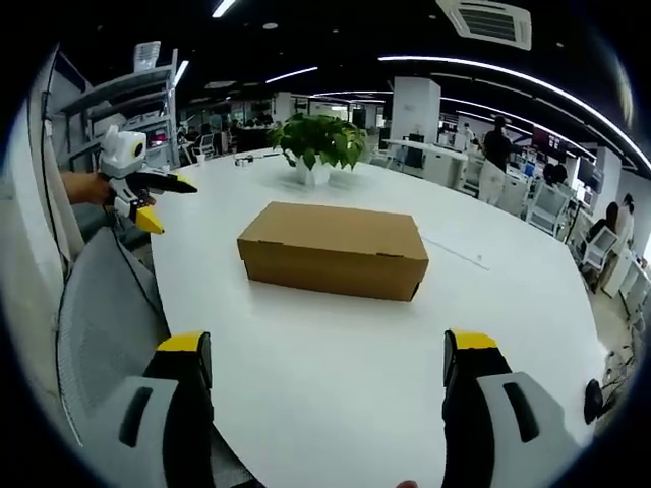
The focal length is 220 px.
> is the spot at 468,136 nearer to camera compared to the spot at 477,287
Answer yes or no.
no
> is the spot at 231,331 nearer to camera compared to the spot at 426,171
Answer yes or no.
yes
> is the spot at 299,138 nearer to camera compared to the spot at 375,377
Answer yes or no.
no
